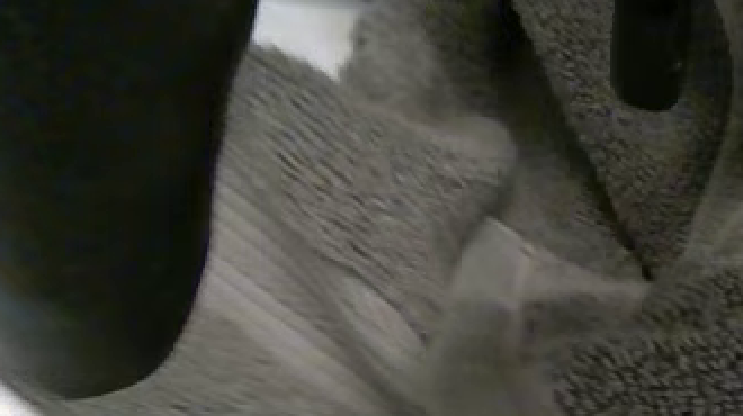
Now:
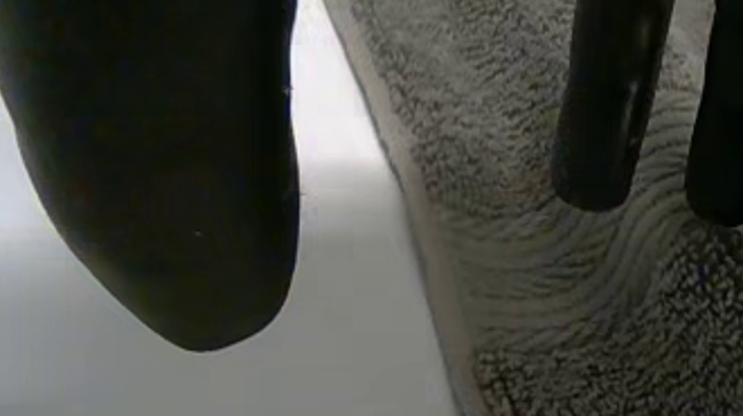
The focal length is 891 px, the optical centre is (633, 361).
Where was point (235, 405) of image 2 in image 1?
out of view
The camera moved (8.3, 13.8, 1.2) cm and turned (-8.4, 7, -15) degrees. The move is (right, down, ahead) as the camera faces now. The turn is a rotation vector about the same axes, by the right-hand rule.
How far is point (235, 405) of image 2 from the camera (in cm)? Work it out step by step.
Same point in image 1: out of view, so can't triangulate
Estimated depth ≈ 27.0 cm
